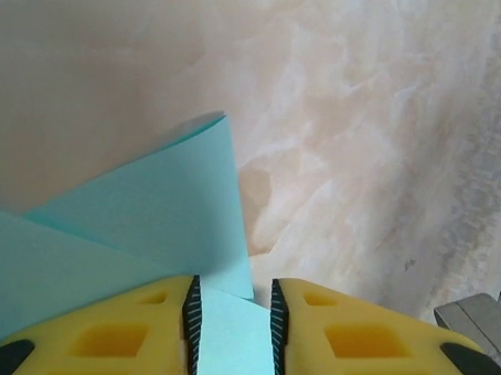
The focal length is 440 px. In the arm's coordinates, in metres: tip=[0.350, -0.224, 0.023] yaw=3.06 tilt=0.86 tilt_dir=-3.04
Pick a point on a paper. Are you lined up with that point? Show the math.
Paper: pixel (167, 207)
Where the gripper would land, going straight down: (204, 279)
Gap right in the image ≈ -0.010 m
Gap up in the image ≈ 0.022 m
Image right, in the arm's axes = (cos(yaw), sin(yaw)) = (cos(3.06), sin(3.06)) = (-0.997, 0.082)
Image up, in the arm's axes = (-sin(yaw), cos(yaw)) = (-0.082, -0.997)
Move = gap right × image right + gap up × image up = -0.010 × (-0.997, 0.082) + 0.022 × (-0.082, -0.997) = (0.008, -0.023) m
New position = tip + move = (0.350, -0.224) + (0.008, -0.023) = (0.358, -0.247) m
Length of the move = √(0.008² + (-0.023)²) = 0.024 m
Lined up (within 0.02 m)? 0.024 ≥ 0.02, so no
